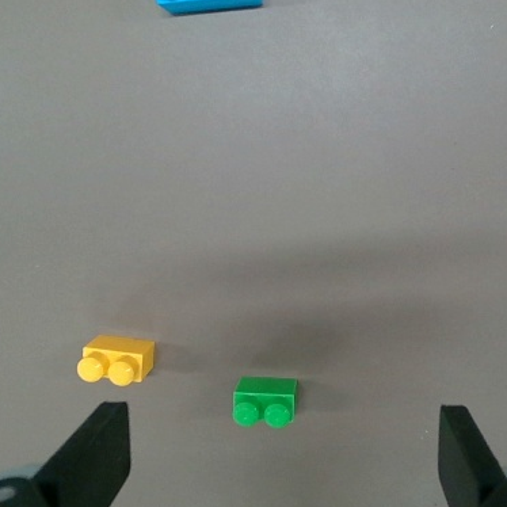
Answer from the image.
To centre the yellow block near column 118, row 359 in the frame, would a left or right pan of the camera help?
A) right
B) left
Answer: B) left
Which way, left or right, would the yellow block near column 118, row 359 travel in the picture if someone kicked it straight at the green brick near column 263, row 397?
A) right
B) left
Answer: A) right
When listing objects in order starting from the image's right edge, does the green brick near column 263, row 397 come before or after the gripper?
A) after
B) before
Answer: A) after
